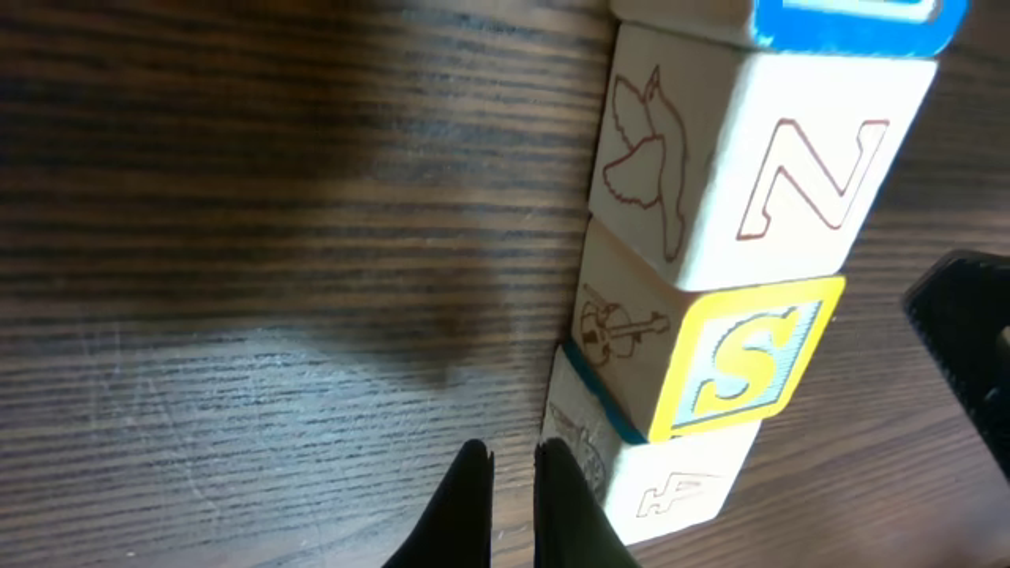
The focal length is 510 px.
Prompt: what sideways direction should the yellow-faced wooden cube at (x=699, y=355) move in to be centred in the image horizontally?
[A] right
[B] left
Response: B

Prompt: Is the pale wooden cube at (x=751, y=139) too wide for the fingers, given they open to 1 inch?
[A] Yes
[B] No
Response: A

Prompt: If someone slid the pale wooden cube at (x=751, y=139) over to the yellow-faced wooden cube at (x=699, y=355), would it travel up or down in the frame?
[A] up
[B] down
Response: B

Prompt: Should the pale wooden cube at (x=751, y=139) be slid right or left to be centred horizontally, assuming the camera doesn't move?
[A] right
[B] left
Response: B

